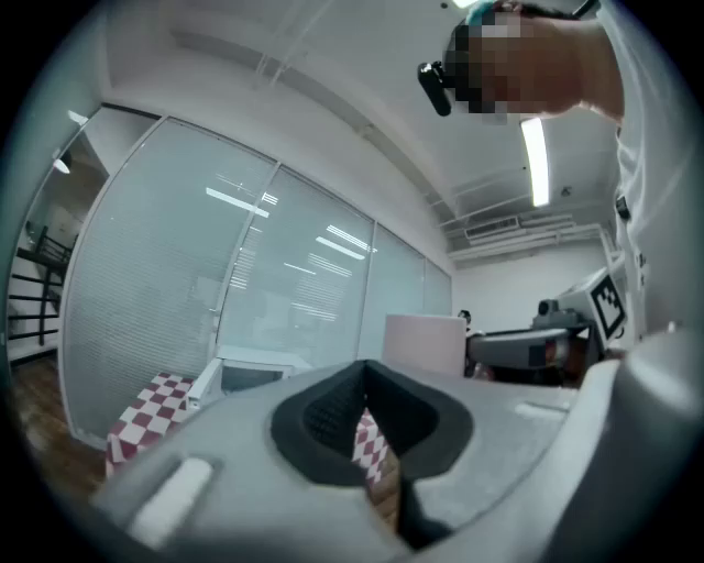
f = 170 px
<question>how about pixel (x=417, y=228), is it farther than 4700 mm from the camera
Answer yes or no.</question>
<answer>No.</answer>
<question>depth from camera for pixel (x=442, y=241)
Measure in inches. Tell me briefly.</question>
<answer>The distance from the camera to pixel (x=442, y=241) is 105.5 in.</answer>
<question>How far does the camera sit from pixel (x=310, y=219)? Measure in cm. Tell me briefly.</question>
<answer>The distance between the lens and pixel (x=310, y=219) is 122.4 cm.</answer>
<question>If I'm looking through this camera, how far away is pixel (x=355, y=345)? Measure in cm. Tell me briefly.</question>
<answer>Pixel (x=355, y=345) sits 136.3 cm from the camera.</answer>
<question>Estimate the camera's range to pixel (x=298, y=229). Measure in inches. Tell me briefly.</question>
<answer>The z-distance from the camera to pixel (x=298, y=229) is 45.5 in.</answer>
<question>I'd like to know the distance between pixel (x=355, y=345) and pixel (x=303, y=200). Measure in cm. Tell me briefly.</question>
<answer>Pixel (x=355, y=345) and pixel (x=303, y=200) are 127.0 cm apart.</answer>
